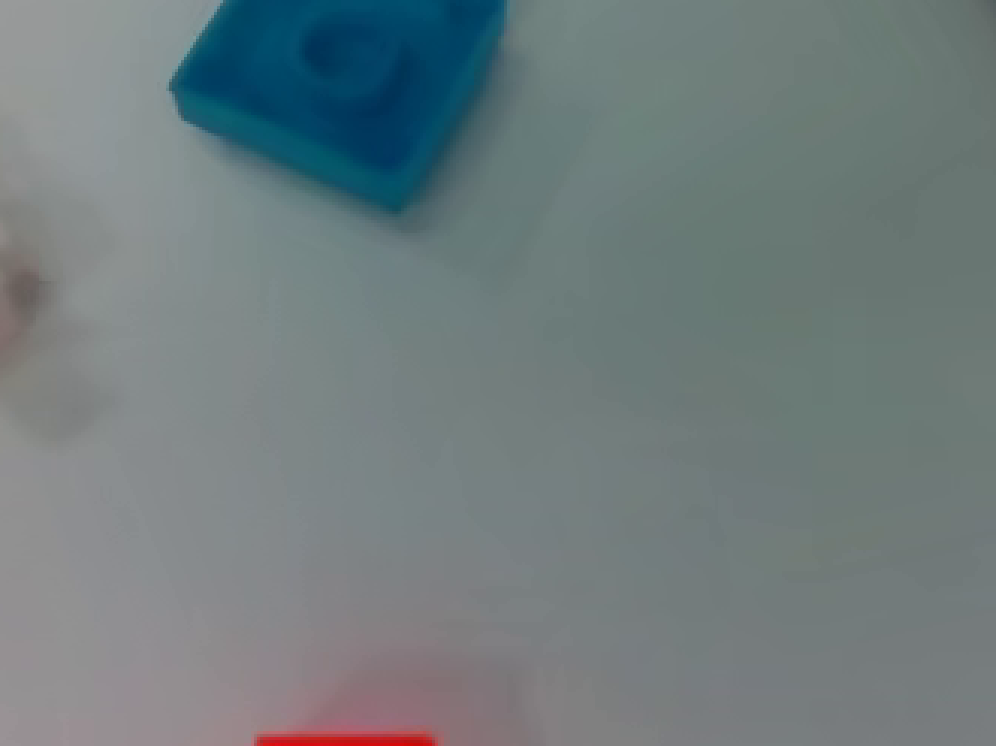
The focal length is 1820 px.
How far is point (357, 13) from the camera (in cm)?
23.0
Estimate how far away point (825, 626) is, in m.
0.21
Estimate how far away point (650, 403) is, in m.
0.22
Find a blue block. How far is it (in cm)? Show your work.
Pixel: (342, 61)
Edges: (223, 2), (464, 107)
Span in pixels = √((464 − 223)² + (107 − 2)²) = 263 px
True span ≈ 3.3 cm
Depth = focal length × true span / span in pixels = 1820 × 3.3 / 263 = 22.8 cm
